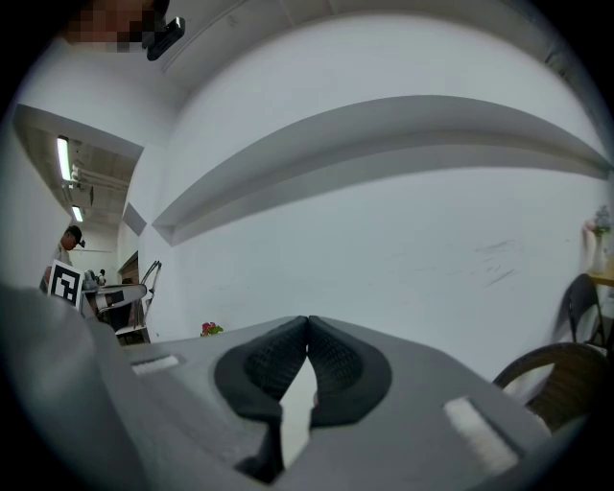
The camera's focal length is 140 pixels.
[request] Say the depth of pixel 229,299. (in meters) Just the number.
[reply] 0.573
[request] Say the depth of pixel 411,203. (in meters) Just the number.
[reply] 0.365
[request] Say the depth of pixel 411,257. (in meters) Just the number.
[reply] 0.359
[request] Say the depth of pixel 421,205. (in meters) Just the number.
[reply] 0.354
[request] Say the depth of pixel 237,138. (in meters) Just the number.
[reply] 0.390
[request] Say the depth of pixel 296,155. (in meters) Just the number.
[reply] 0.463
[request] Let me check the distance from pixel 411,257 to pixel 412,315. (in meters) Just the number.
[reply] 0.173
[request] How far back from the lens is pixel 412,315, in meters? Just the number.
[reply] 0.344
